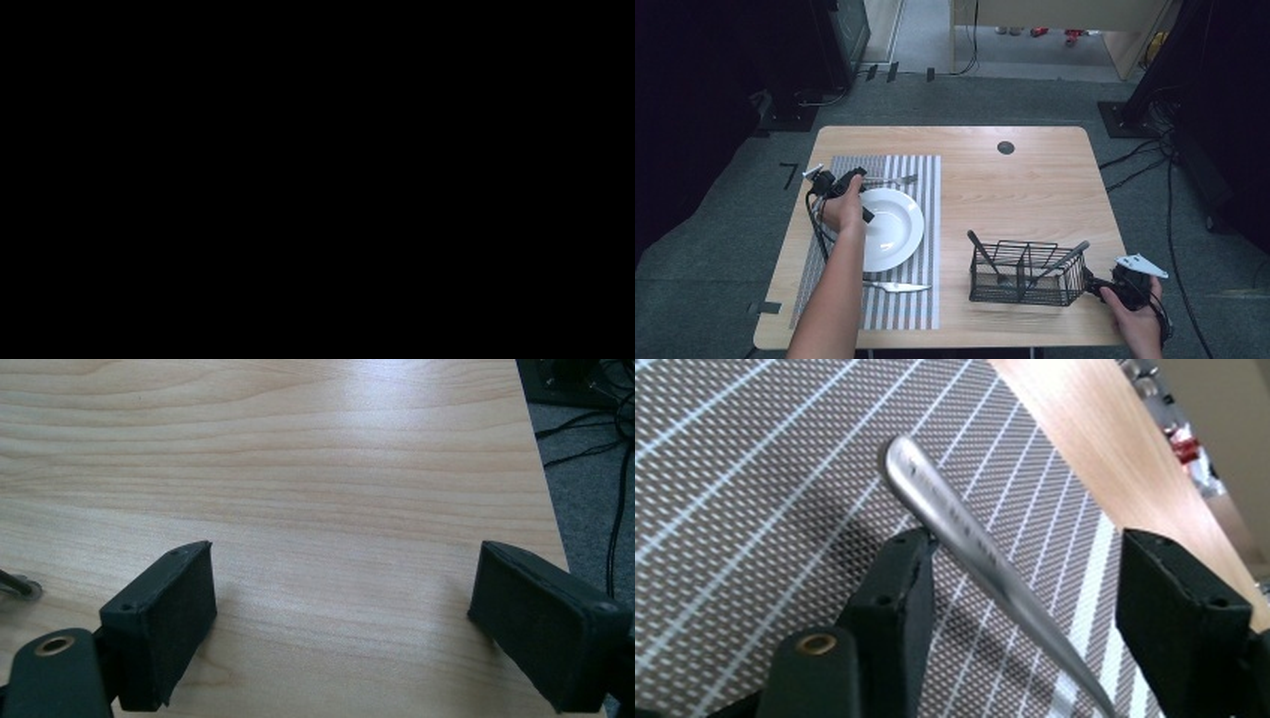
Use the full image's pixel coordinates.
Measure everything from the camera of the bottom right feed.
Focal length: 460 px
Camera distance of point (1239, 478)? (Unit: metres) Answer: roughly 1.526 metres
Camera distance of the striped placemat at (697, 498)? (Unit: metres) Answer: roughly 0.098 metres
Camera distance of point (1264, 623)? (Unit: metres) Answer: roughly 0.330 metres
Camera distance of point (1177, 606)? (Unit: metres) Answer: roughly 0.076 metres
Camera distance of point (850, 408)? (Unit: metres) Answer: roughly 0.130 metres
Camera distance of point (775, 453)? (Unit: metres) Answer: roughly 0.112 metres
